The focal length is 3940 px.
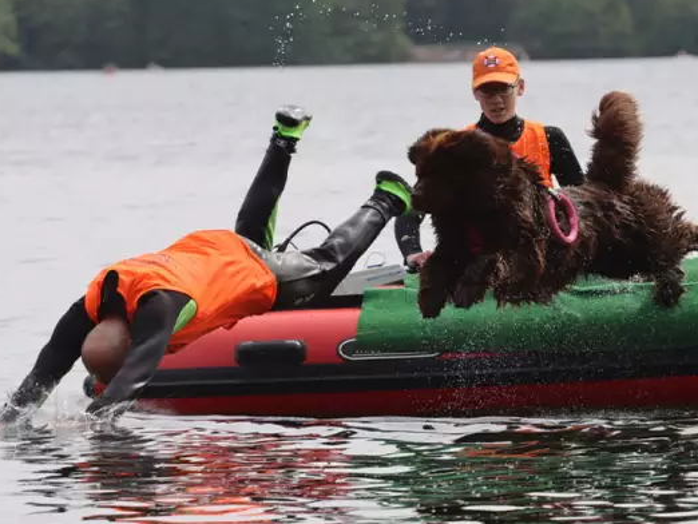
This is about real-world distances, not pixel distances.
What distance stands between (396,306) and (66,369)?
1772 millimetres

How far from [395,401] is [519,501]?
4.14 m

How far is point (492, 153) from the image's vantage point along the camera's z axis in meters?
16.0

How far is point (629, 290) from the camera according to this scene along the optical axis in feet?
64.9

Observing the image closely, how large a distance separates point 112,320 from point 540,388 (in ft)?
7.51

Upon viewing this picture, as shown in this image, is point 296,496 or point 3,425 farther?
point 3,425

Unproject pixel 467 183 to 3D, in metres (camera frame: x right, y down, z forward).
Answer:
(0.48, -0.32, 16.08)

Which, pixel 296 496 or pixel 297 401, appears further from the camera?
pixel 297 401

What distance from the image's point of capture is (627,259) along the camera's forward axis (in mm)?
18724

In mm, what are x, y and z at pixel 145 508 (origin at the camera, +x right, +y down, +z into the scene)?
(-846, 1023, 16354)

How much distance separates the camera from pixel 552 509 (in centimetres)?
1574

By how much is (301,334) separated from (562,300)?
1.38 metres

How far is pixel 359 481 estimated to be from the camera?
56.5 feet

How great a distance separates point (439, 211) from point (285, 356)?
13.1 feet

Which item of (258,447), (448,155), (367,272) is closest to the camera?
(448,155)

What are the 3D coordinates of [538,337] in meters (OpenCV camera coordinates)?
(0.95, 0.38, 19.75)

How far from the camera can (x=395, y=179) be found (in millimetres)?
20752

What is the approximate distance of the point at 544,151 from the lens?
19.6 meters

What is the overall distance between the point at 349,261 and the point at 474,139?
461cm

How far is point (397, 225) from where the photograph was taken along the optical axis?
20986 mm

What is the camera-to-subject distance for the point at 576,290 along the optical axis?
65.2 ft

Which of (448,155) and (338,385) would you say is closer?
(448,155)

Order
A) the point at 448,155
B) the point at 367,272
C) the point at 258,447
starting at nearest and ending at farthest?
the point at 448,155 → the point at 258,447 → the point at 367,272
